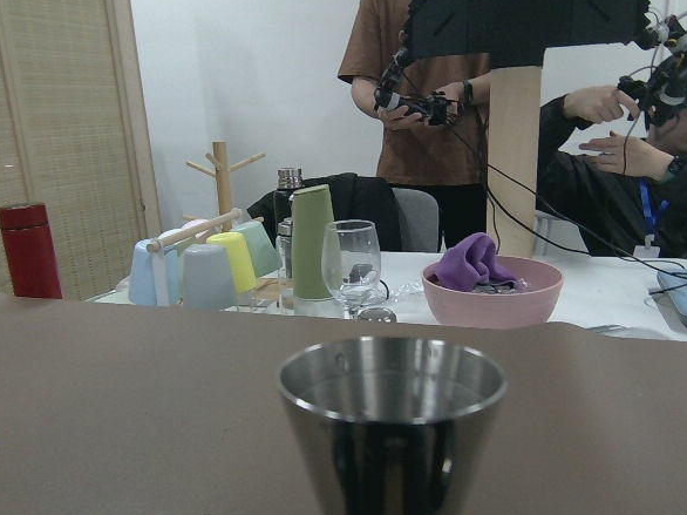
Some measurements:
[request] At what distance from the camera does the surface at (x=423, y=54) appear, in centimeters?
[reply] 110.5 cm
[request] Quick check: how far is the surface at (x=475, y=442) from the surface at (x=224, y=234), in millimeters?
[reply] 730 mm
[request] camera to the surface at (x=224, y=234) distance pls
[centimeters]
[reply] 83.1 cm
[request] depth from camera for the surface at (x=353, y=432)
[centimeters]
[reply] 13.1 cm
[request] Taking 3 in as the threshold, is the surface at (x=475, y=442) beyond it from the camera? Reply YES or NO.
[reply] YES
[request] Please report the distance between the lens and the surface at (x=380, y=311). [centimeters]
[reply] 77.5 cm
